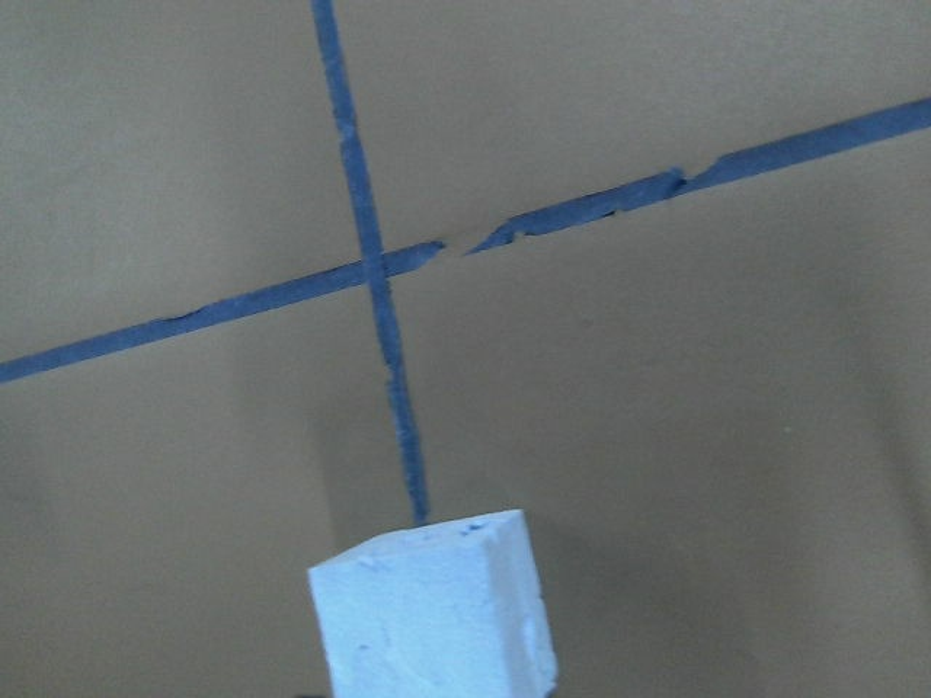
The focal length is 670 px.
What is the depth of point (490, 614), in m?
0.195
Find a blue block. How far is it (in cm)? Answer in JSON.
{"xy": [431, 611], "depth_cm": 20.0}
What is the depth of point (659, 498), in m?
0.244
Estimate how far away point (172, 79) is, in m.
0.322
